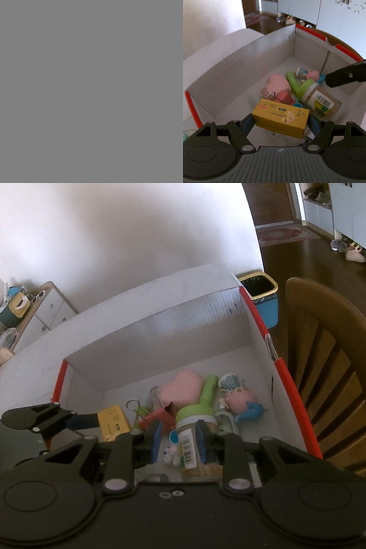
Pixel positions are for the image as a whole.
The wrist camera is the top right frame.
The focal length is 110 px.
Question: what is distance of the pink clip near <284, 97> to the camera
Roughly is fine. Tell me briefly.
Answer: I'd estimate 20 cm.

Question: Tell me the distance from the camera to the yellow carton near <282, 117>. Roughly is fine. Tell me briefly.
Answer: It's 12 cm away.

Question: how far away is the labelled jar near <320, 103> from the camera in this shot
Roughly is fine. Tell me briefly.
Answer: 17 cm or so.

